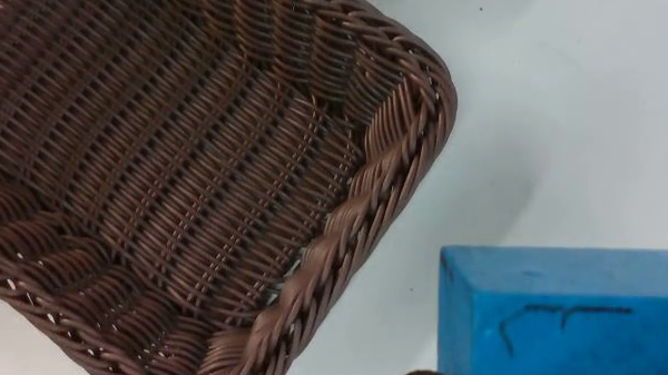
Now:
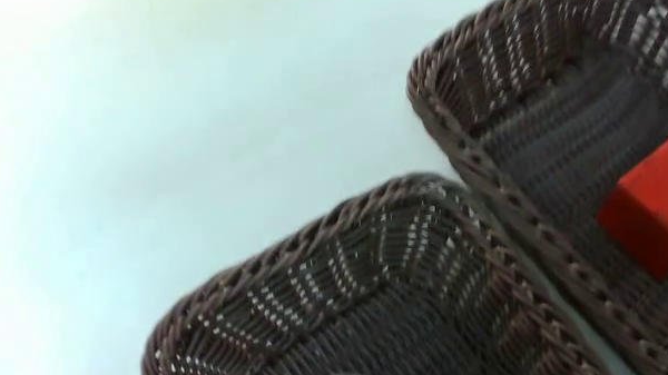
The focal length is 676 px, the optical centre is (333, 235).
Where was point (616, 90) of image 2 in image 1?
out of view
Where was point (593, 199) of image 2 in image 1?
out of view
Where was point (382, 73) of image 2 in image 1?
out of view
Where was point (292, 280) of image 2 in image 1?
out of view
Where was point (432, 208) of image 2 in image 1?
out of view
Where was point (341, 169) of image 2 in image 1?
out of view
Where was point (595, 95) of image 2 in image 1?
out of view
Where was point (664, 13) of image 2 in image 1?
out of view
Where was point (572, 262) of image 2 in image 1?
out of view
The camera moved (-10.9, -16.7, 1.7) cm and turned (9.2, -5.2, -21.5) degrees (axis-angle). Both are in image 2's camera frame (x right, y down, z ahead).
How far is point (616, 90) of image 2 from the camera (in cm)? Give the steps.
Same point in image 1: out of view, so can't triangulate
Depth ≈ 43.5 cm
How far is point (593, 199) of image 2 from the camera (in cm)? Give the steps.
Same point in image 1: out of view, so can't triangulate
Depth ≈ 40.6 cm
